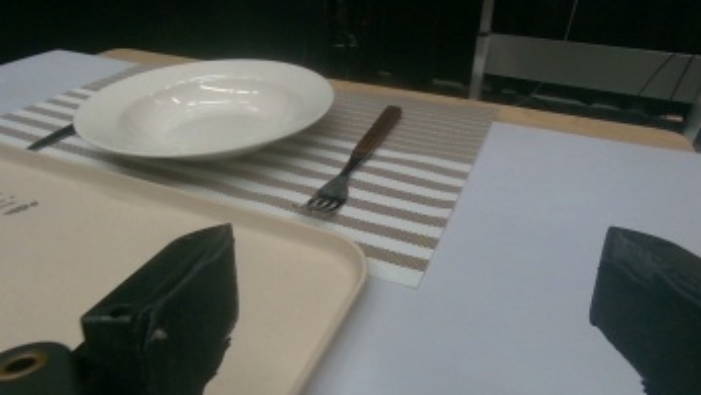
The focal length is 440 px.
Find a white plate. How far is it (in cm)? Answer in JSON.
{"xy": [195, 110], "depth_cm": 42.7}
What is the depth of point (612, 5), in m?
1.566
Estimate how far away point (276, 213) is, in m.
0.306
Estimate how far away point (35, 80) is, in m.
0.517
